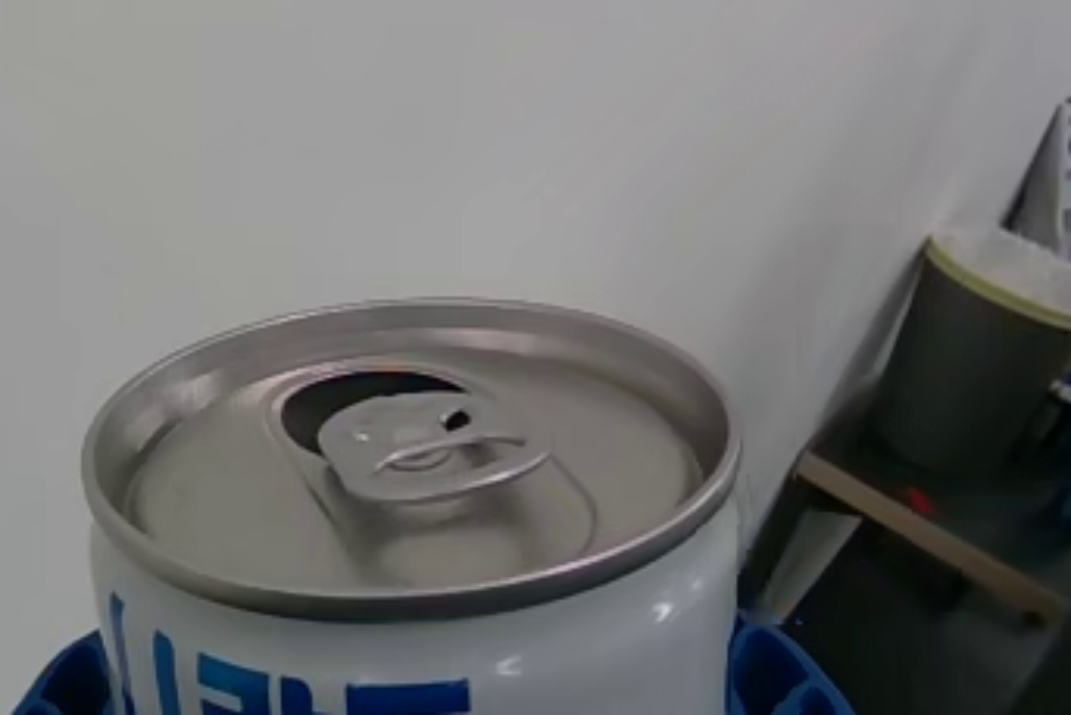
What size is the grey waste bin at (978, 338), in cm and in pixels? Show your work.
True size ≈ 28.5 cm
Opposite edges: (922, 466), (1032, 246)
Size in pixels = √((1032 − 922)² + (466 − 246)²) = 246 px
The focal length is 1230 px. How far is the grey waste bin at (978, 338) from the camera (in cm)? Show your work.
Distance from the camera = focal length × true size / size in pixels = 1230 × 28.5 / 246 = 142.5 cm
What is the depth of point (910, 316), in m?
1.42
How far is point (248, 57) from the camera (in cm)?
32.0
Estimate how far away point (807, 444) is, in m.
1.33
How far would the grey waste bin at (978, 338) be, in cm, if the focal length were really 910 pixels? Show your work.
Distance from the camera = focal length × true size / size in pixels = 910 × 28.5 / 246 = 105.4 cm
